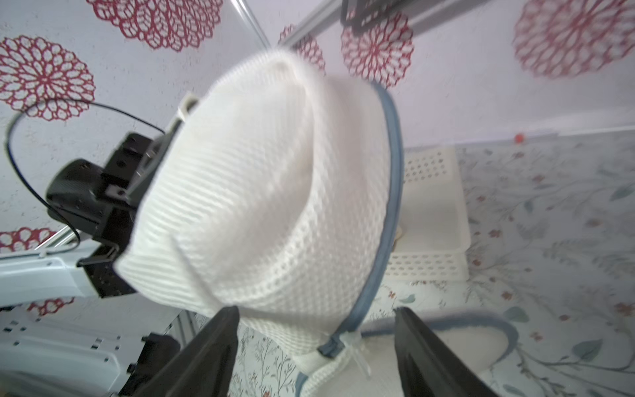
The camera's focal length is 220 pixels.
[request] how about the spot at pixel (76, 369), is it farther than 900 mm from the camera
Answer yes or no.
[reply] No
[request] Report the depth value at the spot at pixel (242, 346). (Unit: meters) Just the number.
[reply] 0.486
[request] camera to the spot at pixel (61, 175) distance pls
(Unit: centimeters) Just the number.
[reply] 24.4
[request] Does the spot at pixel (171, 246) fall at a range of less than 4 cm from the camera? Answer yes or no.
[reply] No
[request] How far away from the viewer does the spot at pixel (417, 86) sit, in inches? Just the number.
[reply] 23.0
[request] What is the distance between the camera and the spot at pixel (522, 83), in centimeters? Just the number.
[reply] 45.4
